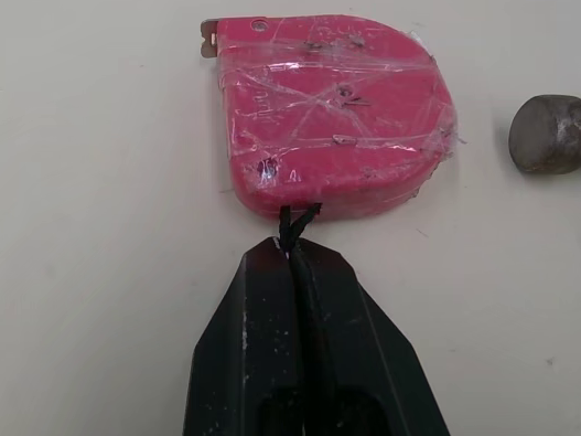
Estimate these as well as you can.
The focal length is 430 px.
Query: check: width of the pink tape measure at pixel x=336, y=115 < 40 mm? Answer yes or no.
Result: No
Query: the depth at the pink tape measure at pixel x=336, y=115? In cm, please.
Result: Around 10.5 cm
